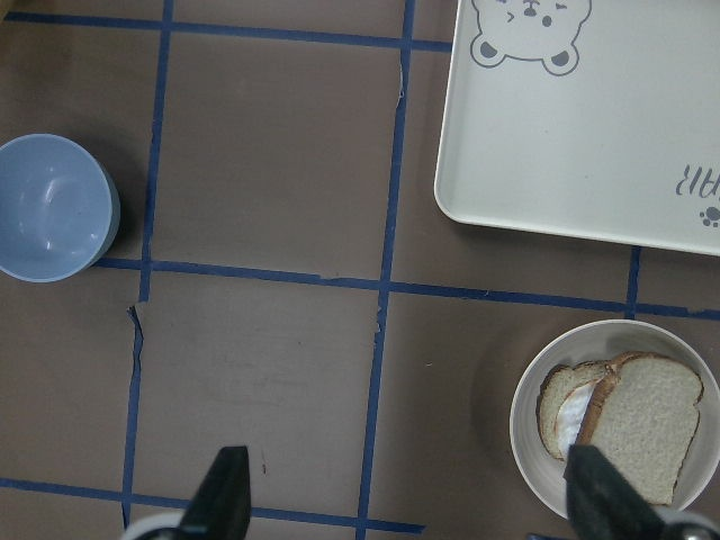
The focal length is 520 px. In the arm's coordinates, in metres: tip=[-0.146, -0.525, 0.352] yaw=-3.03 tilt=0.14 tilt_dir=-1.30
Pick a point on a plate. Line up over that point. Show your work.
Plate: pixel (601, 340)
Spot straight below the gripper: (387, 340)
Offset right in the image: about 0.206 m
Offset up in the image: about -0.002 m
Image right, in the arm's axes = (cos(yaw), sin(yaw)) = (cos(-3.03), sin(-3.03)) = (-0.994, -0.111)
Image up, in the arm's axes = (-sin(yaw), cos(yaw)) = (0.111, -0.994)
Move = offset right * image right + offset up * image up = 0.206 * (-0.994, -0.111) + (-0.002) * (0.111, -0.994) = (-0.205, -0.021) m
Target = tip + move = (-0.146, -0.525) + (-0.205, -0.021) = (-0.351, -0.546) m
Length of the move = sqrt((-0.205)^2 + (-0.021)^2) = 0.206 m
Lined up already (within 0.02 m)? 0.206 >= 0.02, so no
